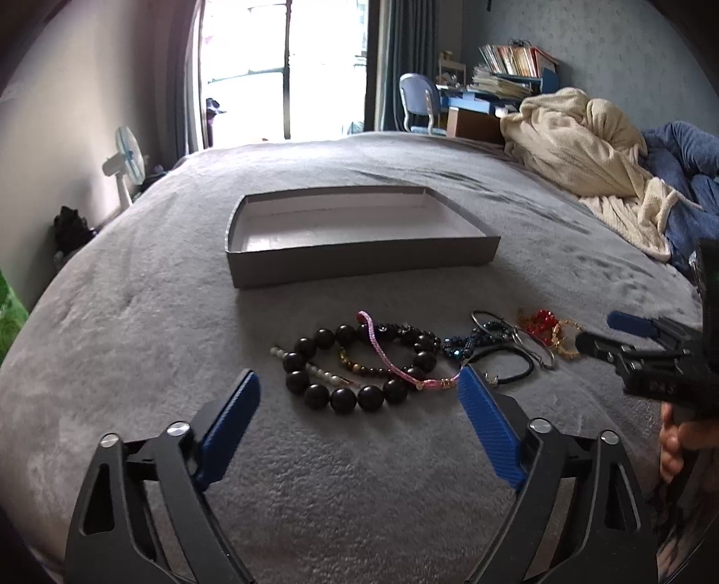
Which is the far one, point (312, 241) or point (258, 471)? point (312, 241)
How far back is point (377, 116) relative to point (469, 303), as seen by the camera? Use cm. approximately 197.8 centimetres
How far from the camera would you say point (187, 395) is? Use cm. approximately 14.2 centimetres
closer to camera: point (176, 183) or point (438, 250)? point (438, 250)
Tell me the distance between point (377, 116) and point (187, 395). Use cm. approximately 275.2 centimetres
